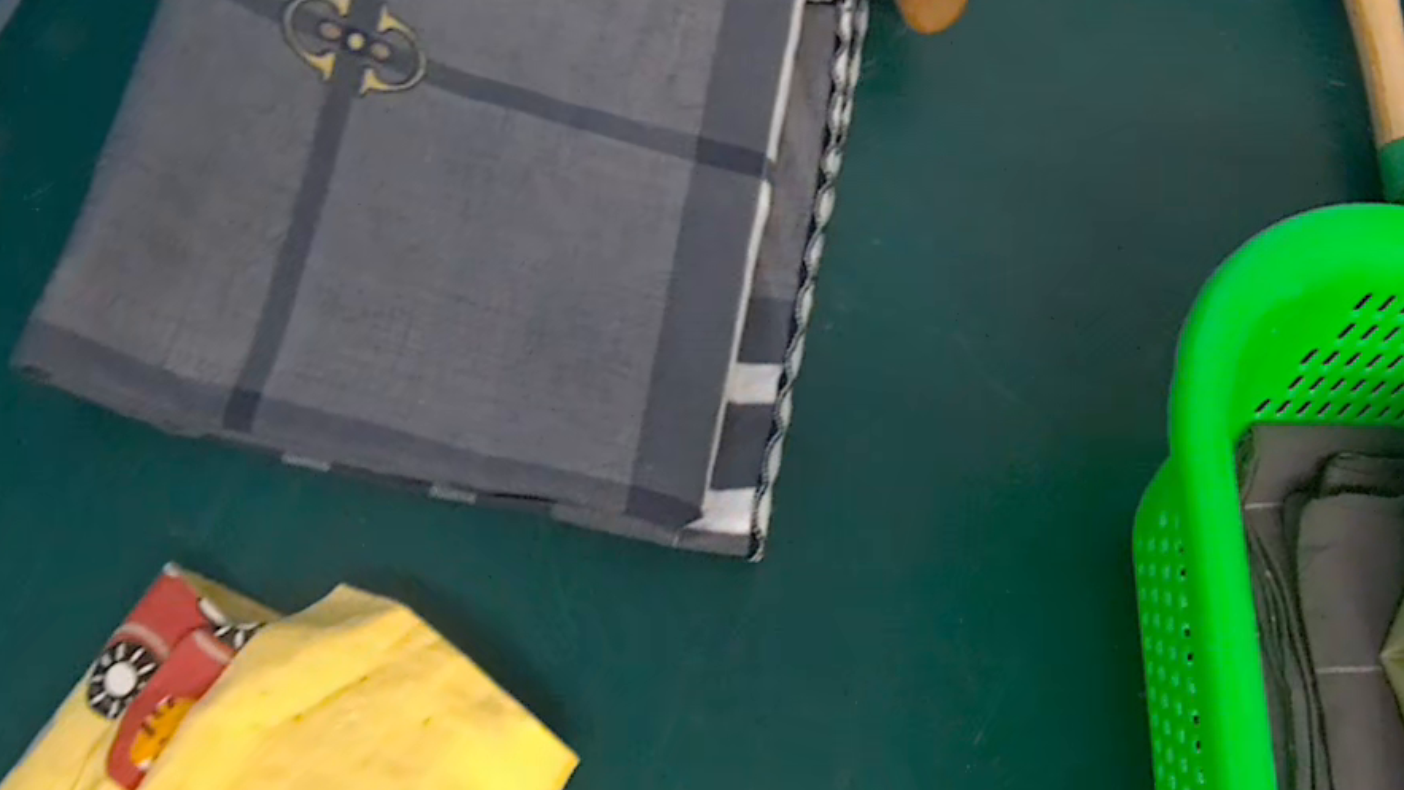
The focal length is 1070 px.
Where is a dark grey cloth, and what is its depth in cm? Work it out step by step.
Location: (423, 213)
Endpoints: (148, 39), (757, 245)
Size in the image = √((757 − 148)² + (245 − 39)²) = 643 px
Physical size ≈ 18.3 cm
Depth = focal length × physical size / size in the image = 1070 × 18.3 / 643 = 30.5 cm
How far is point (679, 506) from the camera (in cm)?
30.6
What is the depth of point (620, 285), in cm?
32.1
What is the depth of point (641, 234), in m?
0.33
